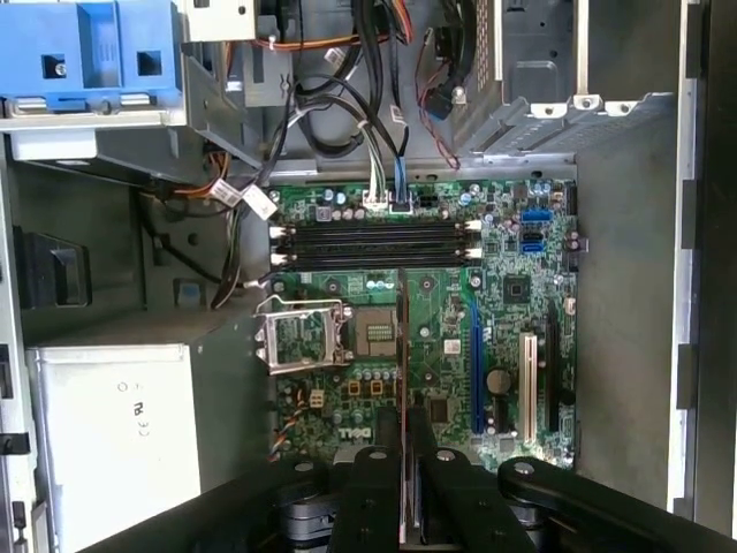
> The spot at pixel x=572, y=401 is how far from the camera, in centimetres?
36.5 cm or so.
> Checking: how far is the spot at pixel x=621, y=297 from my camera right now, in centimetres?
It's about 30.4 cm away.
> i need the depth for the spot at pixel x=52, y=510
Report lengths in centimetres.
That's 23.2 cm.
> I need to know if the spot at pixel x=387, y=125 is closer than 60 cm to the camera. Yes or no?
yes
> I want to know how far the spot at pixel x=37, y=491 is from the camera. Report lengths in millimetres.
226 mm or so.
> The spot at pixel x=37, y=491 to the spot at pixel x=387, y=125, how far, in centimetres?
My estimate is 32.0 cm.
